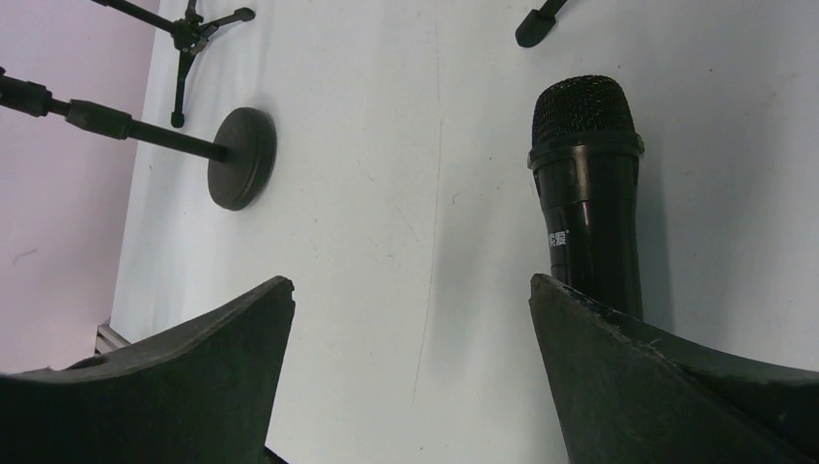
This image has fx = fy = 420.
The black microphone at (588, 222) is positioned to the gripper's right.
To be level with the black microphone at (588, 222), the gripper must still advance 3.2 centimeters.
